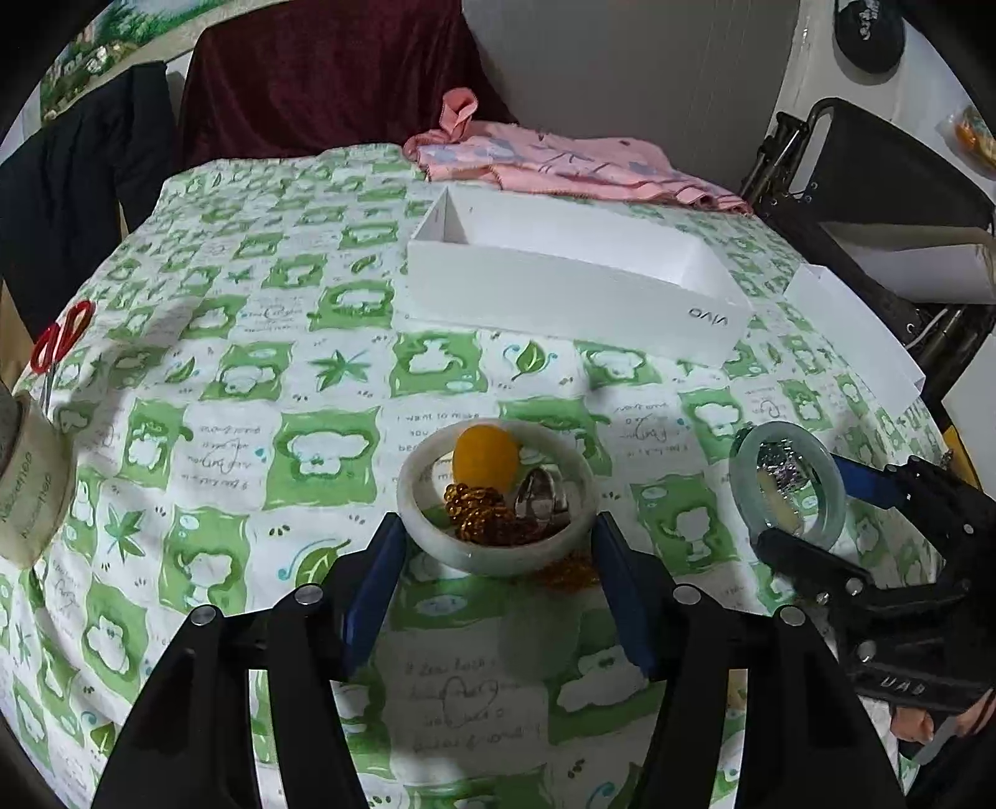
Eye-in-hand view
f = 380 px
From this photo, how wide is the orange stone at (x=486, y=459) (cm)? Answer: about 2.3 centimeters
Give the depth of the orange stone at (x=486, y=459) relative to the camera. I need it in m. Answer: about 0.123 meters
